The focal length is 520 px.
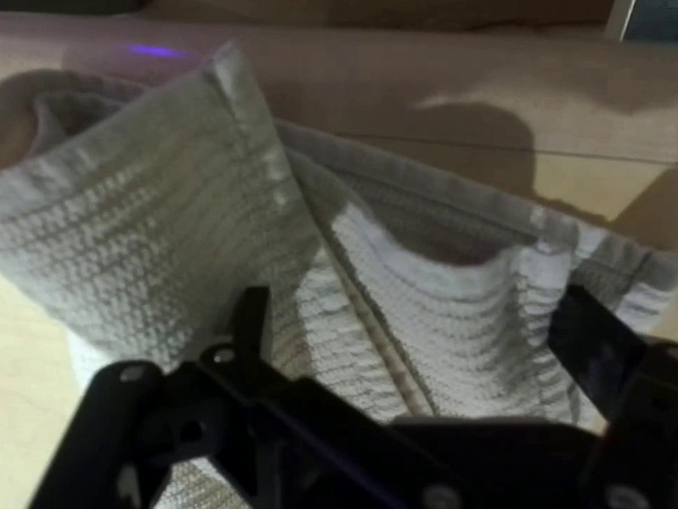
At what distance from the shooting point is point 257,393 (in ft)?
0.318

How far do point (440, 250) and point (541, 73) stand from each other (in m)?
0.057

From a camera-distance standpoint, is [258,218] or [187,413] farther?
[258,218]

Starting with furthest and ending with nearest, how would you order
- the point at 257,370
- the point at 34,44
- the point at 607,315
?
1. the point at 34,44
2. the point at 607,315
3. the point at 257,370

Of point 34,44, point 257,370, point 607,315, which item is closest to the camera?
point 257,370

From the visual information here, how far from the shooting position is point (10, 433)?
0.274 m

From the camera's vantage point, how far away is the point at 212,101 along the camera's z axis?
0.449 ft

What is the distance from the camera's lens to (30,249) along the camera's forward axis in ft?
0.394

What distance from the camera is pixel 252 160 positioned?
0.485 ft

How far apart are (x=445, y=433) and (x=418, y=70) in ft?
0.318

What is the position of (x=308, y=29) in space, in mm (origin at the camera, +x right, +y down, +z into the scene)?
(-9, -66, 151)

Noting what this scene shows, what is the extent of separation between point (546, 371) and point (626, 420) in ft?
0.266

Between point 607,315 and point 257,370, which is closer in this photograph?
point 257,370

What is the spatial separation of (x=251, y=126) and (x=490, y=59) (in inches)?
2.62

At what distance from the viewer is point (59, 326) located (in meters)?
0.224

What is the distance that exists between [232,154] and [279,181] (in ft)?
0.053

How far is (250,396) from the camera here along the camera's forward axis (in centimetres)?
9.7

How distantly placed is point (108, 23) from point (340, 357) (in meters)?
0.133

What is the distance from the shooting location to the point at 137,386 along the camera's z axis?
0.333ft

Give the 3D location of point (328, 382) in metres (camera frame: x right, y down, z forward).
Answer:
(-0.004, 0.046, 0.186)

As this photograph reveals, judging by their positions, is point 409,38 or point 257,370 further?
point 409,38

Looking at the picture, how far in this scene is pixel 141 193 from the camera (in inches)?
5.05

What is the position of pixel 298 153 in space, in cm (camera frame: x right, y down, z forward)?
(-1.2, -3.1, 15.6)
